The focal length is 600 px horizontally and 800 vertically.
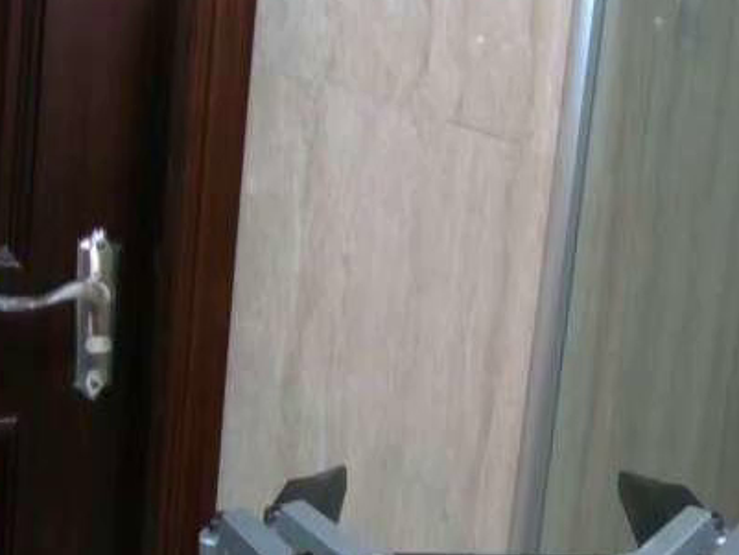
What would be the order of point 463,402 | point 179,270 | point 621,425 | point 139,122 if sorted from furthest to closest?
point 463,402, point 621,425, point 139,122, point 179,270

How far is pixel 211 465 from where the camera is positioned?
71.1 cm

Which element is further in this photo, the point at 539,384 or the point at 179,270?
the point at 539,384

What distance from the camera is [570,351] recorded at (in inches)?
36.04

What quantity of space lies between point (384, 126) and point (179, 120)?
0.250 m

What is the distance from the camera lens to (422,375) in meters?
0.863

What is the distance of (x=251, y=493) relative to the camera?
2.512ft

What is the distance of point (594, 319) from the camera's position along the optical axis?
88.3cm

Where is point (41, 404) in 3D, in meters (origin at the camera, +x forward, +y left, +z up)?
(0.744, 0.372, -0.110)

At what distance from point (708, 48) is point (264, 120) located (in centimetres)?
58.7

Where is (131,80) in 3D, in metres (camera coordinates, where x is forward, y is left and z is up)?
(0.752, 0.276, 0.174)

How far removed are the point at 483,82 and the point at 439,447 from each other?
0.411m

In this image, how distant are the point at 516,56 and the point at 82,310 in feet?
2.092

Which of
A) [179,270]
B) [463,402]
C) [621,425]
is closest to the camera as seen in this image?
[179,270]

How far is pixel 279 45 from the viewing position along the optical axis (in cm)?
73.1

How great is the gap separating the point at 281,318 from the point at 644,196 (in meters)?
0.524

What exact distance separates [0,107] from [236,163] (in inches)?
9.80

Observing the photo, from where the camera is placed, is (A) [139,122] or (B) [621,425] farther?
(B) [621,425]

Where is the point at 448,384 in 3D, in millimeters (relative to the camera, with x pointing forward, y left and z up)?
(888, -119, -119)

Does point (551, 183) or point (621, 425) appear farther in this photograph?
point (551, 183)

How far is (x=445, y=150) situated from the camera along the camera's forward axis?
849 millimetres

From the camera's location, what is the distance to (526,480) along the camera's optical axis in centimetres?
95.0

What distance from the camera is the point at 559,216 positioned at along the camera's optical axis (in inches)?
36.83
